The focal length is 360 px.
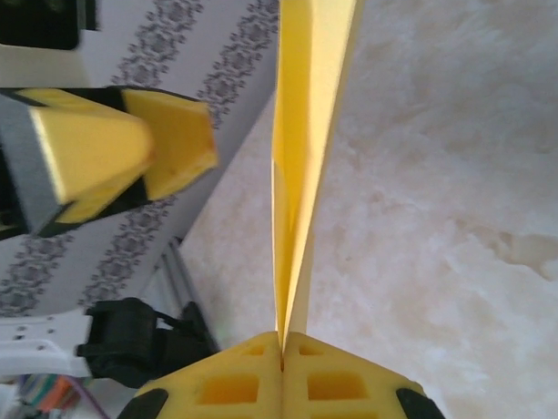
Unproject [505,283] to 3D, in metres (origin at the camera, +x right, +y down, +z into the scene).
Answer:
(0.156, 0.051, 0.244)

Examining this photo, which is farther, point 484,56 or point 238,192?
point 238,192

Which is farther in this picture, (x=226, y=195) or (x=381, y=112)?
(x=226, y=195)

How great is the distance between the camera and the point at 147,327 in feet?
1.347

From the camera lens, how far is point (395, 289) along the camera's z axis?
1.003ft

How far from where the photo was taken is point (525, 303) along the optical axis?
0.230 meters

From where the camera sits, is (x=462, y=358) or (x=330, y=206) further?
(x=330, y=206)

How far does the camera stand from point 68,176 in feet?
0.404

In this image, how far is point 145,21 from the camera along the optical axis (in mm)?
585

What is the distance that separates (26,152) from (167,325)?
16.71 inches

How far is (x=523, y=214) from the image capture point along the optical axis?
25.3 cm

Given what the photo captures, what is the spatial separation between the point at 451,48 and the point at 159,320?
49.9 centimetres

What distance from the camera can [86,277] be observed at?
0.694 meters

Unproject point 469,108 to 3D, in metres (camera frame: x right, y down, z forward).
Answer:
(0.173, -0.092, 0.325)

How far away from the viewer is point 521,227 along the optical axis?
251mm

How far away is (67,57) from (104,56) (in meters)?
0.468

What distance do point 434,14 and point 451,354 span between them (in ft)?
1.225
